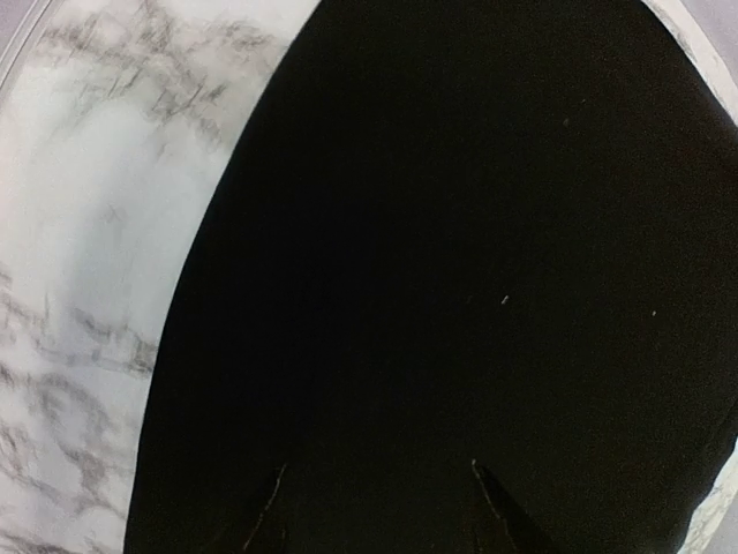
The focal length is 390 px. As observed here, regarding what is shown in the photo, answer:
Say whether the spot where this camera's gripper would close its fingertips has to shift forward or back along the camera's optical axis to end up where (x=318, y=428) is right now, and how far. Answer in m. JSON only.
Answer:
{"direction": "forward", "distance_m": 0.091}

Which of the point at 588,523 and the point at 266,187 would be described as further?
the point at 588,523

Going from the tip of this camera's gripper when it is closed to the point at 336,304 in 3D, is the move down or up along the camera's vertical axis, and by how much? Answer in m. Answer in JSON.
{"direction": "up", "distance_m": 0.044}

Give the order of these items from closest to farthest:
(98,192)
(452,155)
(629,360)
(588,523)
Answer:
(98,192)
(452,155)
(629,360)
(588,523)

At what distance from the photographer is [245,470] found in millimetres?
175

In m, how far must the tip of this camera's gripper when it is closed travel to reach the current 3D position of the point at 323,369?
0.09

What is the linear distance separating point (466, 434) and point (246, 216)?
168 millimetres

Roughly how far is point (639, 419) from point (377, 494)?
0.784 ft

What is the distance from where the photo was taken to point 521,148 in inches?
7.82

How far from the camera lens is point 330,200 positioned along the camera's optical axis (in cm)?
17.2

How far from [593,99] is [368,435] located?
9.91 inches

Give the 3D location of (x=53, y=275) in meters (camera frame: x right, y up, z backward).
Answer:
(-0.149, 0.004, -0.137)

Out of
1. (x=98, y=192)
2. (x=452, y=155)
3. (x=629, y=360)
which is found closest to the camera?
(x=98, y=192)

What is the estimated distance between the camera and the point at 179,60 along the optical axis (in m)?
0.14

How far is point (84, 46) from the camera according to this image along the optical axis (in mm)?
125

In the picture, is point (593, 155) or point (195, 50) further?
point (593, 155)

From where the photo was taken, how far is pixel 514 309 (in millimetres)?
210

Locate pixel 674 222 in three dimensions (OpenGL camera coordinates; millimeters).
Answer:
(246, 52, -254)

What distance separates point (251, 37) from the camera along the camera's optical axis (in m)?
0.15

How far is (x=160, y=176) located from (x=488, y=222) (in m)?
0.16

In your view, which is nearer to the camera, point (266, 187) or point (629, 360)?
point (266, 187)

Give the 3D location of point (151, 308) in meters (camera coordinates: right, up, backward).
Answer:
(-0.101, -0.011, -0.154)

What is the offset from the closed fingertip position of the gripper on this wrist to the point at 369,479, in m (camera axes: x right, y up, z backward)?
(-0.005, -0.054, -0.104)

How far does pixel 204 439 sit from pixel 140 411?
0.04m

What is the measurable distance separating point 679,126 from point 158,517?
47.5 cm

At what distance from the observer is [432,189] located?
186 millimetres

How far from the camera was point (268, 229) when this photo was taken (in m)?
0.17
